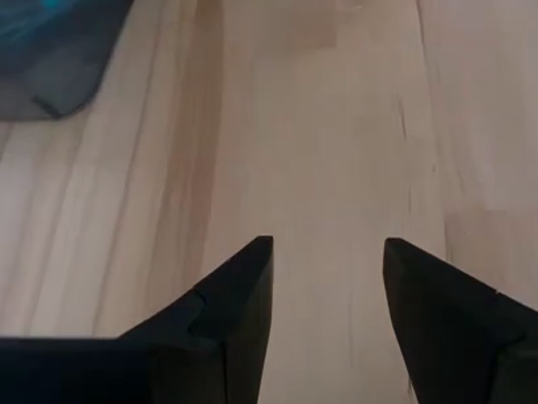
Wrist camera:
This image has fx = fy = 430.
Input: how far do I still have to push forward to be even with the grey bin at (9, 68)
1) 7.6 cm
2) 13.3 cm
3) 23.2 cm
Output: 2
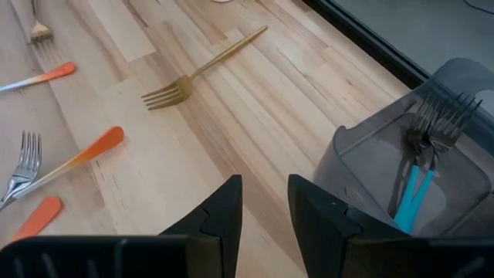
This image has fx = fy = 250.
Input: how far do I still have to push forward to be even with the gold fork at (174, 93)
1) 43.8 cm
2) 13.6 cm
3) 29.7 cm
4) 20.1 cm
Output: 4
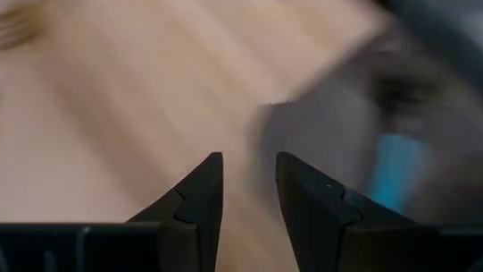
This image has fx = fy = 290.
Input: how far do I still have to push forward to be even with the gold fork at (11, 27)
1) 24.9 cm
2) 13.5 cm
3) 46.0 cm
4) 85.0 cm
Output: 2
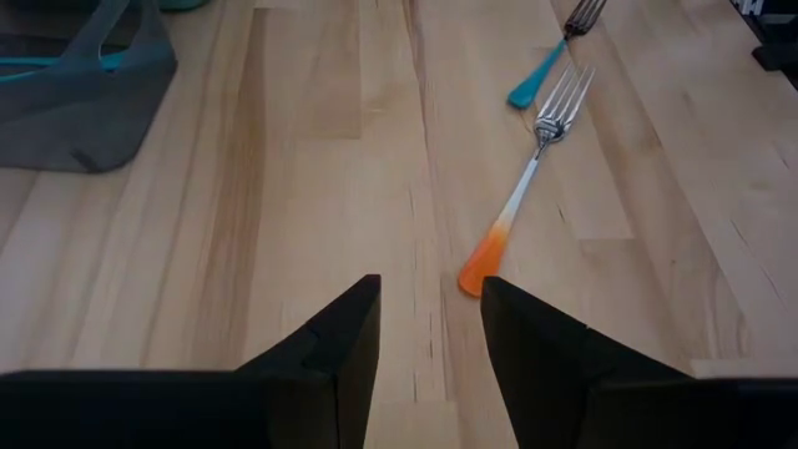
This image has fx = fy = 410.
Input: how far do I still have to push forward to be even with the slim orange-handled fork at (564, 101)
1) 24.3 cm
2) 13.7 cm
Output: 1
